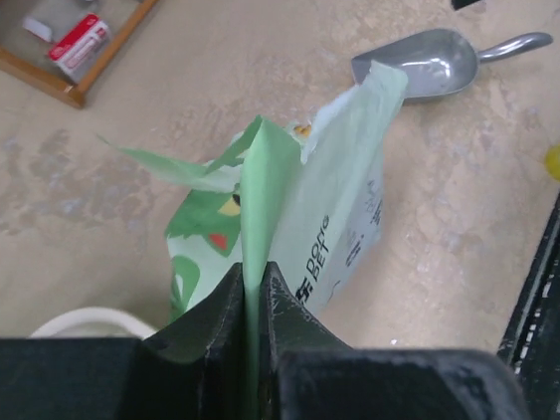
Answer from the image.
> Need depth of the spot at (454,337) from the camera. In mm, please. Answer in JSON.
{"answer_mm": 393}
> How far is it from the spot at (558,135) over to the spot at (64,174) in mm? Answer in JSON.
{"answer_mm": 564}
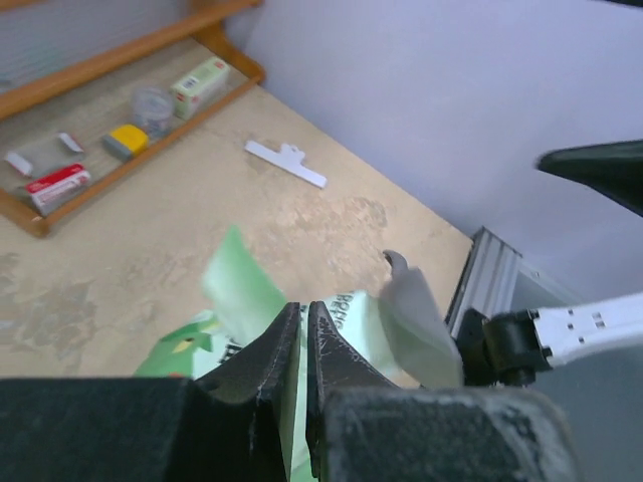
> Need depth of the spot at (210,254) from the camera. In mm, please. Answer in JSON.
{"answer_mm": 545}
> How far is it from the spot at (474,392) over to the spot at (609,67) in mm? Answer in JSON.
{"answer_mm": 652}
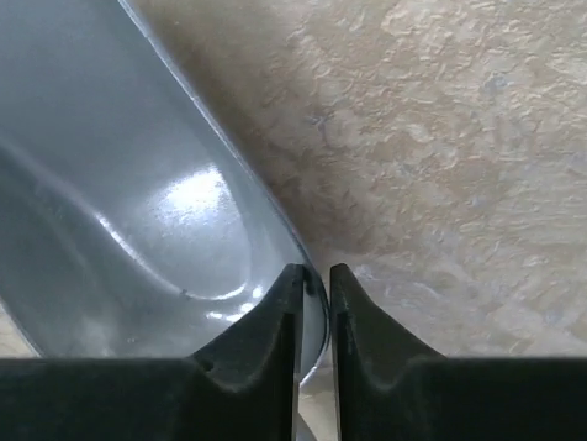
> Need depth of the spot at (414,237) from the camera. In mm, please. Answer in JSON.
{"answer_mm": 152}
> How far is it from the spot at (491,235) over to the spot at (104,282) in mm? Answer in JSON.
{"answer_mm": 131}
